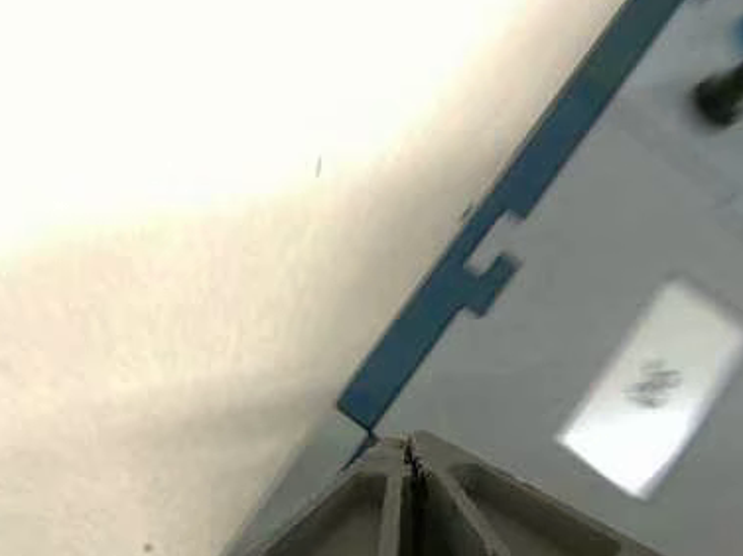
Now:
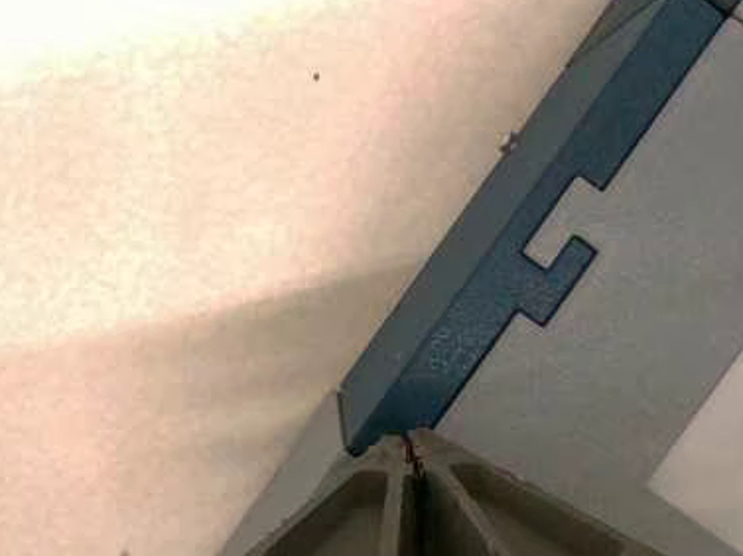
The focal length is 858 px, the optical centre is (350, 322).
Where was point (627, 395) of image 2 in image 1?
[544, 370]
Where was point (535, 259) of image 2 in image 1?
[473, 269]
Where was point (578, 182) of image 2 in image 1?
[505, 214]
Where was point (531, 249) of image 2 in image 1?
[470, 262]
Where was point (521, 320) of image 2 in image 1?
[464, 311]
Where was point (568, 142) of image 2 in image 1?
[496, 190]
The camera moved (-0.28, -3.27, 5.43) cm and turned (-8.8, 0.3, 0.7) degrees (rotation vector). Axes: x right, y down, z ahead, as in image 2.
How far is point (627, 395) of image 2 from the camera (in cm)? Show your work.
Match in image 1: (544, 370)
Lens distortion: small
Corrected for the turn = (544, 370) rotated by (8.8, -0.3, -0.7) degrees = (540, 236)
Disparity in y = 236 − 395 = -159 px
Pixels from centre = 236 − 322 = -86 px
Depth = (focal length × move down − pixels from centre × move ahead) / disparity = (858 × (-3.27) − (-86) × 5.43) / (-159) = (-2805.66 − (-466.98)) / (-159) = -2338.68 / (-159) = 14.7 cm
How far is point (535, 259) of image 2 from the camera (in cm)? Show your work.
Match in image 1: (473, 269)
Lens distortion: small
Corrected for the turn = (473, 269) rotated by (8.8, -0.3, -0.7) degrees = (470, 133)
Disparity in y = 133 − 259 = -126 px
Pixels from centre = 133 − 322 = -189 px
Depth = (focal length × move down − pixels from centre × move ahead) / disparity = (858 × (-3.27) − (-189) × 5.43) / (-126) = (-2805.66 − (-1026.27)) / (-126) = -1779.39 / (-126) = 14.1 cm
